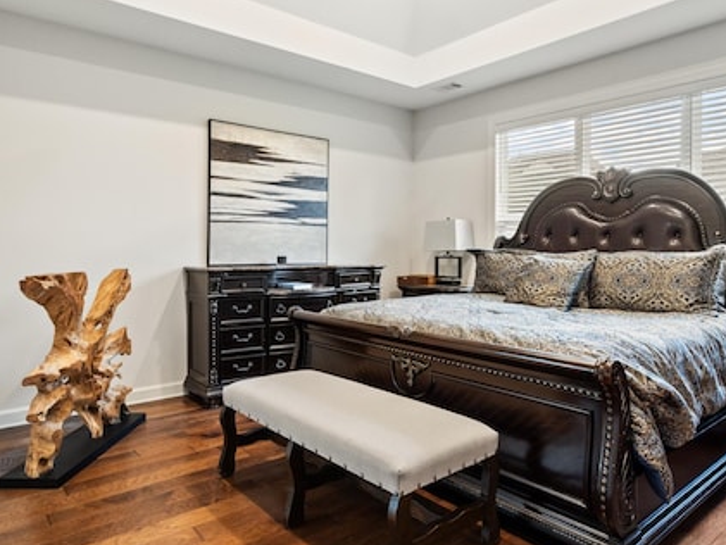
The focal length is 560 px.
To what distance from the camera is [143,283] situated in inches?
164

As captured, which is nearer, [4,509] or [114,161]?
[4,509]

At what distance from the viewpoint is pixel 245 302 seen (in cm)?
418

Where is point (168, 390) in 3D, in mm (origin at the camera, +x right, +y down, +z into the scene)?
(-1501, 900, 4320)

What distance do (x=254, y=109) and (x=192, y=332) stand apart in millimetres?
1944

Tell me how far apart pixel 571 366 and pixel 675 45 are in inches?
122

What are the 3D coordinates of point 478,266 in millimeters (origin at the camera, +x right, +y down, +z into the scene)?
(898, -55, 4363)

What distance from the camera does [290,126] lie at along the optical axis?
4970mm

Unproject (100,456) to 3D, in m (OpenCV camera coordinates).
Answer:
(-1.47, 1.02, 3.17)

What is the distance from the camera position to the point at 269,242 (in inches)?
190

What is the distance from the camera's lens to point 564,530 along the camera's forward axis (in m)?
2.21

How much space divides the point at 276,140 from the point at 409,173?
1.74 meters

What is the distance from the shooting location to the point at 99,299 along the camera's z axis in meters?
3.32

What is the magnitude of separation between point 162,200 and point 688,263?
3640mm

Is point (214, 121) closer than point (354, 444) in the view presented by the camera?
No

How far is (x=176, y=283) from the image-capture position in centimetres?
434

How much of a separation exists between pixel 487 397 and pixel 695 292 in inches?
65.5

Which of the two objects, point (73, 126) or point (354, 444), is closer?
point (354, 444)

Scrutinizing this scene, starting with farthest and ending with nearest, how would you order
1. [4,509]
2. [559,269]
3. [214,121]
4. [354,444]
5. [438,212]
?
[438,212] → [214,121] → [559,269] → [4,509] → [354,444]

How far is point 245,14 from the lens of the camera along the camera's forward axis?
13.3ft

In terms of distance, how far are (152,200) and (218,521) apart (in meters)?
2.54

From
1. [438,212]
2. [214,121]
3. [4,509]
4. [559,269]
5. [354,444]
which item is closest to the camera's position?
[354,444]

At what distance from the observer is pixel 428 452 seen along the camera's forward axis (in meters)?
2.03
